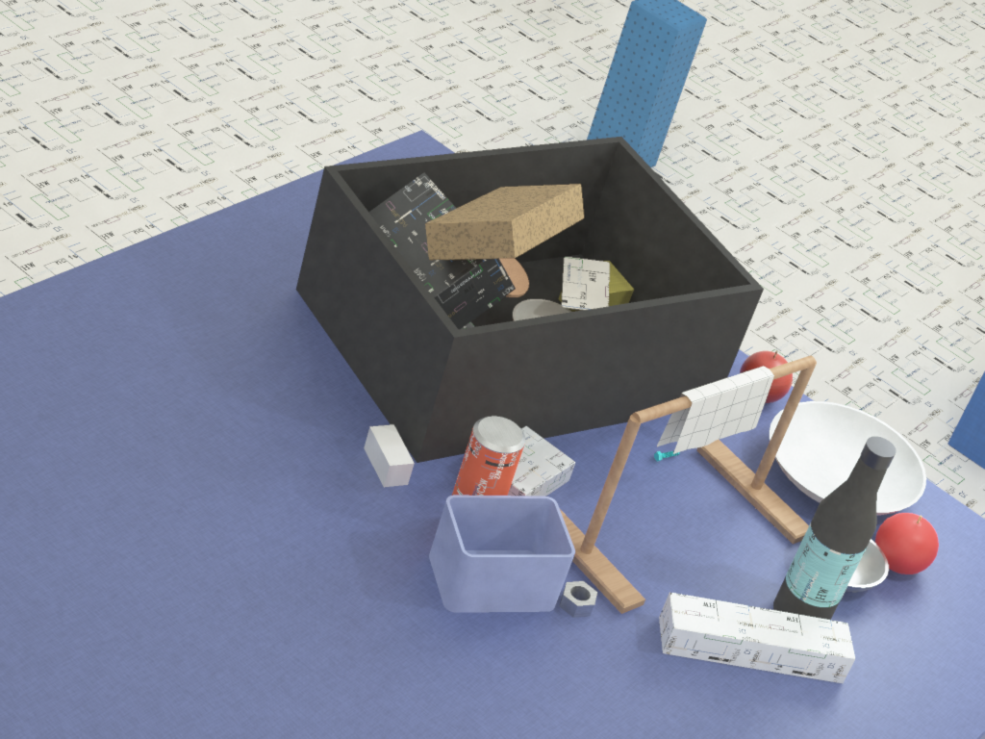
d(the block near x=389, y=455, the box near x=504, y=222):
0.27 m
the bin near x=501, y=536 depth from viewpoint:
2.00 m
camera depth of the card near x=585, y=284:
2.32 m
depth of the box near x=504, y=222:
2.03 m
the spot at x=137, y=649 camera depth:
1.80 m
measured distance the card near x=585, y=284 to the bin near x=501, y=536:
0.43 m
measured distance the spot at x=137, y=649 to the spot at x=690, y=330:
0.72 m
